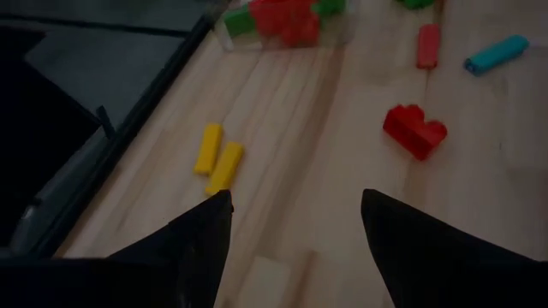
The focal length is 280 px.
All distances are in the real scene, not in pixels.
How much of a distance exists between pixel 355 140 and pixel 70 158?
1756mm

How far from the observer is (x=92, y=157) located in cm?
155.0

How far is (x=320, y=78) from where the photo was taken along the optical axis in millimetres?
412

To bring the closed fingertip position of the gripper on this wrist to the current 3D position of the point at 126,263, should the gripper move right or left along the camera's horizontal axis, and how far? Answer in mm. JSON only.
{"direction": "left", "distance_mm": 34}

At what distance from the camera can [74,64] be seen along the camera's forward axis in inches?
84.31

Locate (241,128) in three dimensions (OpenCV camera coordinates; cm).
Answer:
(-4.8, -3.9, 39.4)

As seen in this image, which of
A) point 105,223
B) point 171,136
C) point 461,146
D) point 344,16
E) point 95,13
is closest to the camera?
point 461,146

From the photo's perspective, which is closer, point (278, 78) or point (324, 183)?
point (324, 183)

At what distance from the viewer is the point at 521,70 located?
1.155ft

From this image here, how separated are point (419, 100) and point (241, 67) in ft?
0.896

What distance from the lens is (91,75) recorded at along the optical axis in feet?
6.621

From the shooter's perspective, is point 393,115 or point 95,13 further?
point 95,13

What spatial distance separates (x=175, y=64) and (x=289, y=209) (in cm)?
33.0

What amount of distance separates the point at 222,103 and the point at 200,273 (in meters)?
0.375

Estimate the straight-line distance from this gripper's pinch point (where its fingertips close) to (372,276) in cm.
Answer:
20.7

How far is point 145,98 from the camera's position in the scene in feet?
1.465

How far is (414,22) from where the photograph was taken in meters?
0.432

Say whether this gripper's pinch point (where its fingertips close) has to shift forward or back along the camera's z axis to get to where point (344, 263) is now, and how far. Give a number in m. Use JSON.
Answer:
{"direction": "forward", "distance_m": 0.171}

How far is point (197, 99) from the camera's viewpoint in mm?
442

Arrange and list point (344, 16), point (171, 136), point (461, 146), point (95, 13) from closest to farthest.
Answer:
point (461, 146) < point (171, 136) < point (344, 16) < point (95, 13)

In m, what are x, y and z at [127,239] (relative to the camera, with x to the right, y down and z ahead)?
(-0.185, 0.103, 0.342)

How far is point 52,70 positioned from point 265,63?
8.163 ft

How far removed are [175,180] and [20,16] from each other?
3710mm

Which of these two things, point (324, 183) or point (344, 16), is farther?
point (344, 16)

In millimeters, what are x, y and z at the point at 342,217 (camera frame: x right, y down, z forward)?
(74, 67, 304)

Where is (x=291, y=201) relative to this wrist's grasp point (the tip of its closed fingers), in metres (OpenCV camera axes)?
(0.008, 0.034, 0.215)

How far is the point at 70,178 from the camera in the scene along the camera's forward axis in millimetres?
1508
